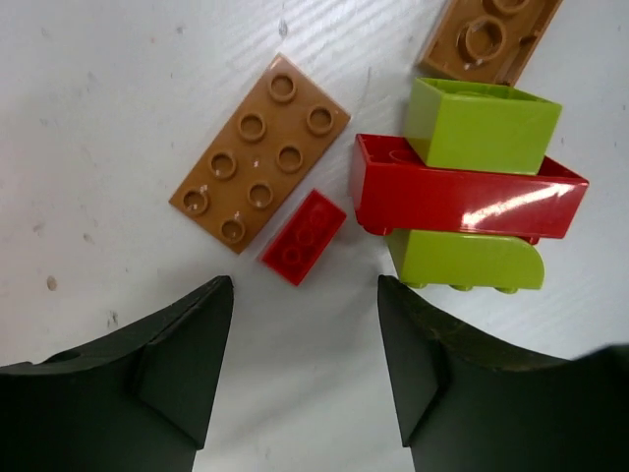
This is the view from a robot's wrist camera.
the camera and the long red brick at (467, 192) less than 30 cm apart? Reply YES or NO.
YES.
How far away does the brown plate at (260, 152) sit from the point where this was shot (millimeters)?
131 mm.
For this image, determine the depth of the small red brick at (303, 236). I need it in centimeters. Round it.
14 cm.
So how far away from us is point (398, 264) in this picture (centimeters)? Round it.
12 cm.
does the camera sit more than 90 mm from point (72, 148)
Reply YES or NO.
YES.
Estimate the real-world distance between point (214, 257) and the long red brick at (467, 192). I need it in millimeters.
94 mm.
